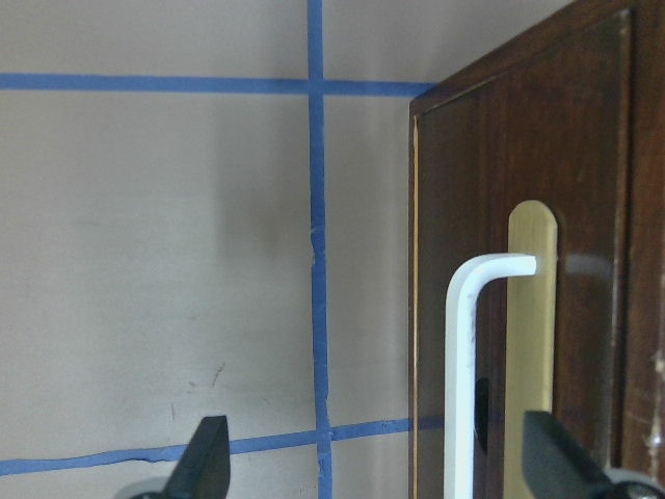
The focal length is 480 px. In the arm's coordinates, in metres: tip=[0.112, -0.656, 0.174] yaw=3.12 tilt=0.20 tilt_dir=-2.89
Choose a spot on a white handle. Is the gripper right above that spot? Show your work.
White handle: pixel (483, 269)
Spot straight below the gripper: (308, 321)
Error right in the picture: about 0.047 m
Error up in the picture: about 0.048 m
Picture right, in the arm's axes = (cos(yaw), sin(yaw)) = (cos(3.12), sin(3.12)) = (-1.000, 0.022)
Picture up, in the arm's axes = (-sin(yaw), cos(yaw)) = (-0.022, -1.000)
Move = error right * picture right + error up * picture up = 0.047 * (-1.000, 0.022) + 0.048 * (-0.022, -1.000) = (-0.048, -0.047) m
New position = tip + move = (0.112, -0.656) + (-0.048, -0.047) = (0.064, -0.703) m
Distance to move = sqrt((-0.048)^2 + (-0.047)^2) = 0.067 m
Lined up (within 0.02 m)? 0.067 >= 0.02, so no
